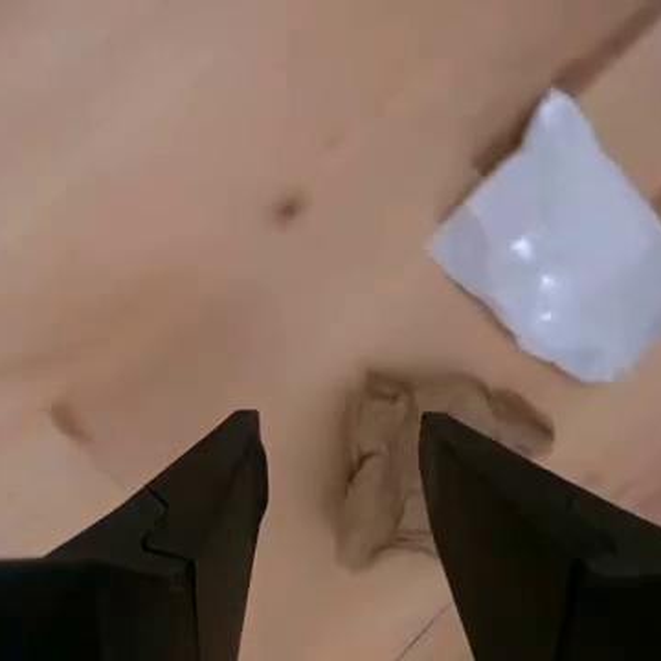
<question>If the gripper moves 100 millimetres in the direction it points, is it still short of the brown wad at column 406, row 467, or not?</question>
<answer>No</answer>
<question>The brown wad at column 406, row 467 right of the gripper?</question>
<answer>Yes</answer>
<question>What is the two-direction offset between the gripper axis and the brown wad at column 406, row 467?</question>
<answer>26 millimetres to the right, 48 millimetres down</answer>
